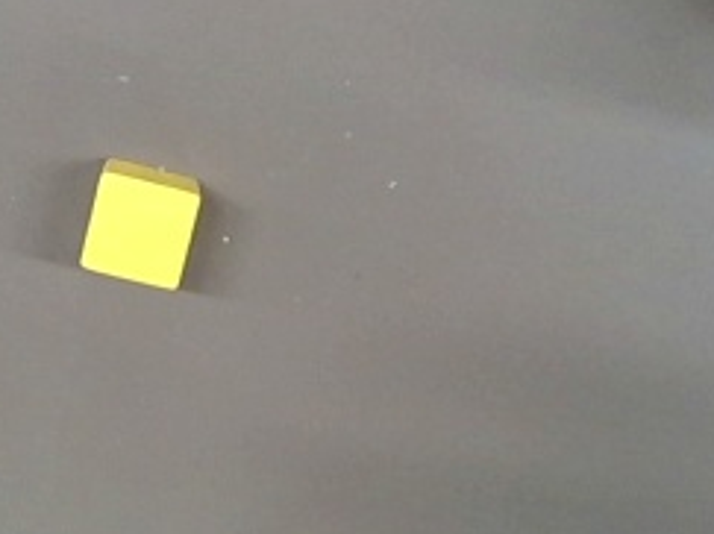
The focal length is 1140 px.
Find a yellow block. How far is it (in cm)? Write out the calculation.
Position in the image: (145, 209)
Edges: (128, 280), (155, 169)
Size in the image = sqrt((155 - 128)^2 + (280 - 169)^2) = 114 px
True size ≈ 5.6 cm
Depth = focal length * true size / size in the image = 1140 * 5.6 / 114 = 56.0 cm
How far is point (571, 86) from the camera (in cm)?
59.7
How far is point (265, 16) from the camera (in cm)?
59.1
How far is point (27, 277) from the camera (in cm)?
61.2
